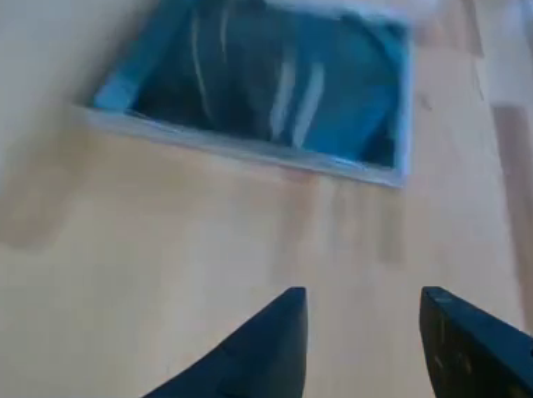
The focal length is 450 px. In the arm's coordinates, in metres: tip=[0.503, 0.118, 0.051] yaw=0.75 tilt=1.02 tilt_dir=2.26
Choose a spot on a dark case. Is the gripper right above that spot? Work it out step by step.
Dark case: at (269, 99)
Where the gripper would land: (339, 377)
Error right in the image: about -0.032 m
Error up in the image: about 0.130 m
Image right, in the arm's axes = (cos(yaw), sin(yaw)) = (cos(0.75), sin(0.75)) = (0.732, 0.682)
Image up, in the arm's axes = (-sin(yaw), cos(yaw)) = (-0.682, 0.732)
Move = error right * image right + error up * image up = -0.032 * (0.732, 0.682) + 0.130 * (-0.682, 0.732) = (-0.112, 0.073) m
New position = tip + move = (0.503, 0.118) + (-0.112, 0.073) = (0.391, 0.191) m
Distance to move = sqrt((-0.112)^2 + 0.073^2) = 0.134 m
Lined up (within 0.02 m)? 0.134 >= 0.02, so no
